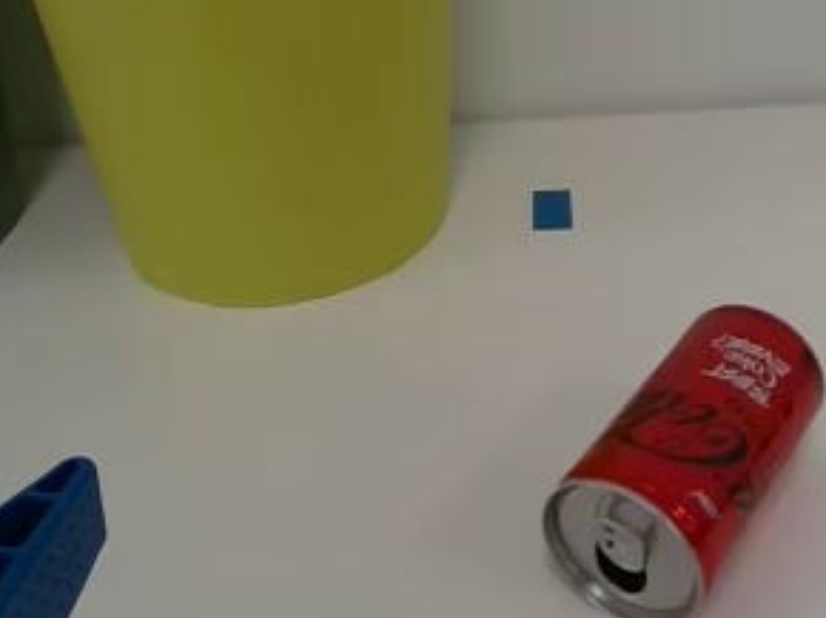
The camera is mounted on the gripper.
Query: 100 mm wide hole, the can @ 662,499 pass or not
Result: yes
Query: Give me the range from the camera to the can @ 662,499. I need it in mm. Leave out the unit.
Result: 313
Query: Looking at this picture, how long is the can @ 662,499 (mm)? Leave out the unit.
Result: 111
